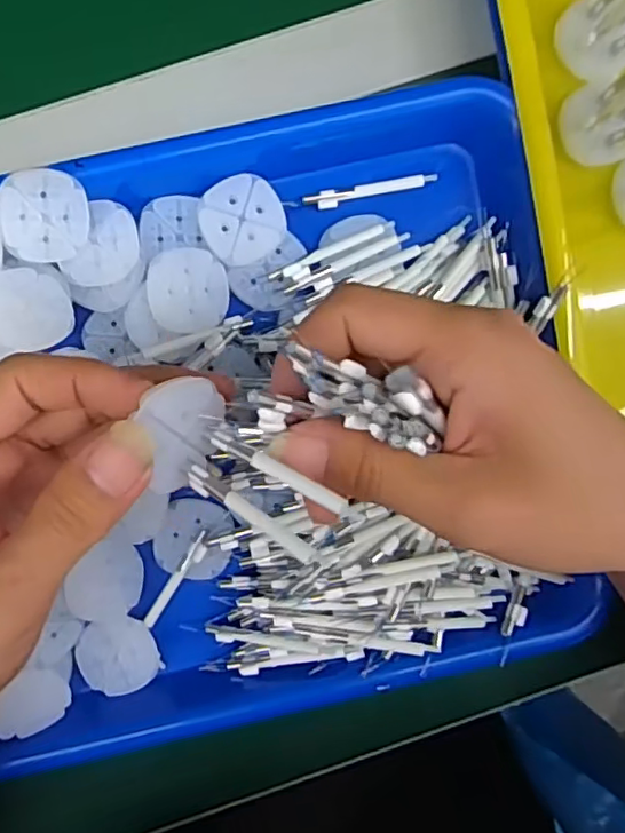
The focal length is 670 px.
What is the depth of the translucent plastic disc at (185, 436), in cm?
20.5
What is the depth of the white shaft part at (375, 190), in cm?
30.1
